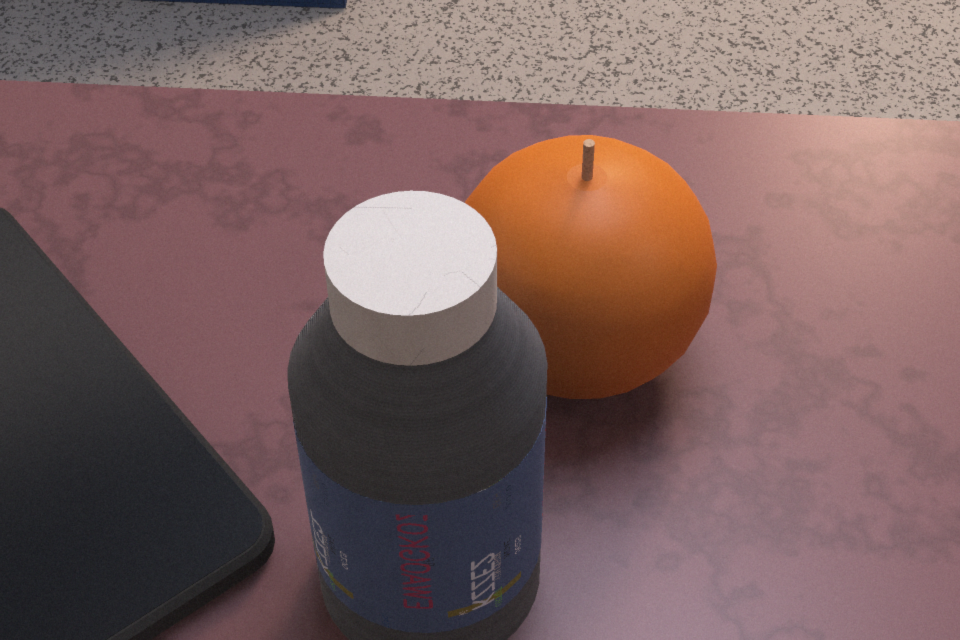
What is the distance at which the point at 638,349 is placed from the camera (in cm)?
34.1

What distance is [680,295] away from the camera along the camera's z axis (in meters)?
0.341

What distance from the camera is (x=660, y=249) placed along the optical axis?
1.105ft

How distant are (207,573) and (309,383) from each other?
74 mm

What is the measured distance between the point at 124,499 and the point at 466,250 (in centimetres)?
12.3

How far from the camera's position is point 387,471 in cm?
27.3

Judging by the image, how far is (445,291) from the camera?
259mm

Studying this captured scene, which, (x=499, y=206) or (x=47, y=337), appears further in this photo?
(x=47, y=337)

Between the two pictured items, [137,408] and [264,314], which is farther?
[264,314]

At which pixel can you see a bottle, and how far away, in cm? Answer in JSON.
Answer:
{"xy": [420, 427], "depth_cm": 27.0}

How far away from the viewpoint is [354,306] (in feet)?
0.848

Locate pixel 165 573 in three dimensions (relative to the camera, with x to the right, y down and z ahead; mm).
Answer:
(-68, 55, 333)

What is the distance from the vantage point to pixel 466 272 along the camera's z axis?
262mm

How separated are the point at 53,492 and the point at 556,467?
0.115m

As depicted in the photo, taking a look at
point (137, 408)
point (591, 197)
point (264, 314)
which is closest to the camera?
point (591, 197)

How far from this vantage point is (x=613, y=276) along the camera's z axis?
1.092 feet

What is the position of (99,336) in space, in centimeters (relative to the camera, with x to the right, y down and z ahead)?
(-9.4, 0.4, 37.8)

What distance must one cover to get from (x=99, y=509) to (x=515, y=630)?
0.097 m
